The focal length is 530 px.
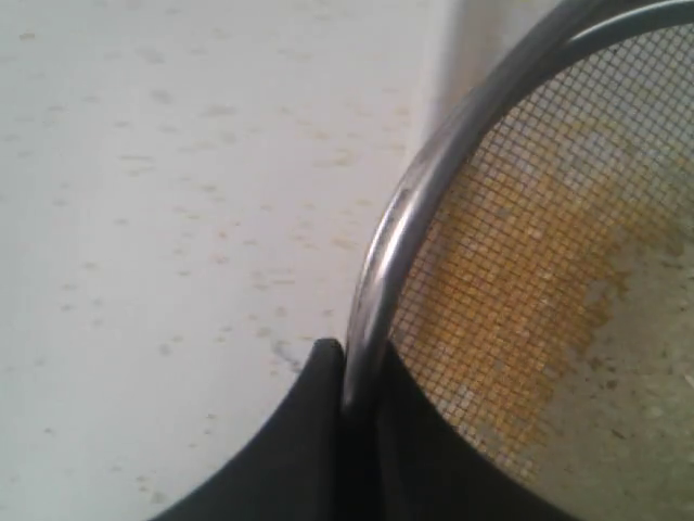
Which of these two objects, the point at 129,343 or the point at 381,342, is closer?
the point at 381,342

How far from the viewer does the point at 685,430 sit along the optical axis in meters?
0.193

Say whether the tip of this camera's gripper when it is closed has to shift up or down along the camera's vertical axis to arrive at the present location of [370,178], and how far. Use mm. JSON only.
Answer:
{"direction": "up", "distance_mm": 52}

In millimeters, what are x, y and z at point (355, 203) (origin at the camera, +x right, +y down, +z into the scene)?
(3, -12, 187)

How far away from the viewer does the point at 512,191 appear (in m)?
0.179

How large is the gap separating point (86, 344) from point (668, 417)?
205mm

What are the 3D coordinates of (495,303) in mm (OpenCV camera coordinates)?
(51, 23, 184)

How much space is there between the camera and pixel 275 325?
187mm

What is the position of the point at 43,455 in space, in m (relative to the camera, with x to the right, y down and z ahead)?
(-0.102, 0.074, 0.183)

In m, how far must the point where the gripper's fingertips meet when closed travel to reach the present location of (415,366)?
0.067

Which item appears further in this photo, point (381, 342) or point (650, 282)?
point (650, 282)

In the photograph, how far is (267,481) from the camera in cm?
6.7

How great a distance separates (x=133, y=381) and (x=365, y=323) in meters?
0.118

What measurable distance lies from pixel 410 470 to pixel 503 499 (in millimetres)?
12

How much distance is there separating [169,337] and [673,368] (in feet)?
0.583

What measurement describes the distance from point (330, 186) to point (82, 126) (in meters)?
0.084

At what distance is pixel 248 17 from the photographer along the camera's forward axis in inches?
7.12

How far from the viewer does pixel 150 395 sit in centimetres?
18.5

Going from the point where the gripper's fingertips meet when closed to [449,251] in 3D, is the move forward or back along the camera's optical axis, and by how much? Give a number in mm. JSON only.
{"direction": "forward", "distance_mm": 60}

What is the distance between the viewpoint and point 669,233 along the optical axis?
18.7cm

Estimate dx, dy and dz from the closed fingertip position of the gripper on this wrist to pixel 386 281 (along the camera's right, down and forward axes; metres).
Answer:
(0.006, -0.023, -0.019)

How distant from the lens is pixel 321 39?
0.183 m

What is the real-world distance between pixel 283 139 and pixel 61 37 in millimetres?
78

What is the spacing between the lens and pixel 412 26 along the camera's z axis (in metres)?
0.186

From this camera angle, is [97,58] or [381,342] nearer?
[381,342]
